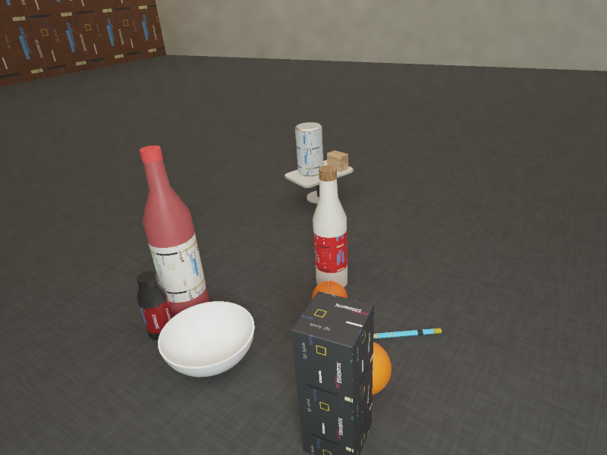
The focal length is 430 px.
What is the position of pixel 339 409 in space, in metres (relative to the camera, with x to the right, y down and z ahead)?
(0.038, 0.195, 0.462)

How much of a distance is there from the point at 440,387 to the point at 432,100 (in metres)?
1.661

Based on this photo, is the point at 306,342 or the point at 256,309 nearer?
the point at 306,342

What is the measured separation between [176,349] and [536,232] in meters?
0.773

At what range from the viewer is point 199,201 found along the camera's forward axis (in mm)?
1189

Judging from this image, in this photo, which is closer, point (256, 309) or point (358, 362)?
point (358, 362)

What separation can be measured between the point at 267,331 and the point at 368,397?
0.251m

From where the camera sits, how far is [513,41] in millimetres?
2494

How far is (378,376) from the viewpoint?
0.563 m

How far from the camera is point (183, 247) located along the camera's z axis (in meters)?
0.697

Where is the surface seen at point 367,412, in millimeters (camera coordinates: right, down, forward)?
(77, 223, 523)

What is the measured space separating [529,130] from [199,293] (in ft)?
4.379

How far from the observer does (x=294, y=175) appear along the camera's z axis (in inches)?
43.56

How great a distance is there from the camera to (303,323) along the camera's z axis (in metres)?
0.443

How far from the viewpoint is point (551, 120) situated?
162.5 cm

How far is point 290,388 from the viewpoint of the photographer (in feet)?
2.022

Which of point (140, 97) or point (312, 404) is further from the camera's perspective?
point (140, 97)

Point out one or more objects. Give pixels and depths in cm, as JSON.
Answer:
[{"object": "bowl", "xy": [206, 338], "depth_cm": 70.8}, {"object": "bottle", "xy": [153, 303], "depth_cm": 68.4}, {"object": "pencil", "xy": [407, 333], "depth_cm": 68.7}]
